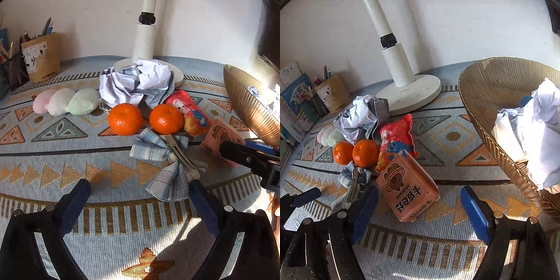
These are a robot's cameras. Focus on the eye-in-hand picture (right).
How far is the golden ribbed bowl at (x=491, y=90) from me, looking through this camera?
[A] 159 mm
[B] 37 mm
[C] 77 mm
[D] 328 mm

A

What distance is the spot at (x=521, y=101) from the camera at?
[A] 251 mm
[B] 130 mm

B

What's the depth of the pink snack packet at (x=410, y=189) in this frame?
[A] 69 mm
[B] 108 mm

B

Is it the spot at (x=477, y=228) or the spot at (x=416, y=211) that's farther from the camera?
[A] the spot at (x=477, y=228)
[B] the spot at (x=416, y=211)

B

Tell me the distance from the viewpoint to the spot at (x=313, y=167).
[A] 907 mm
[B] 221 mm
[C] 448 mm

B

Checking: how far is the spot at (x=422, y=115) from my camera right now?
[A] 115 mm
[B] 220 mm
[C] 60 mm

B

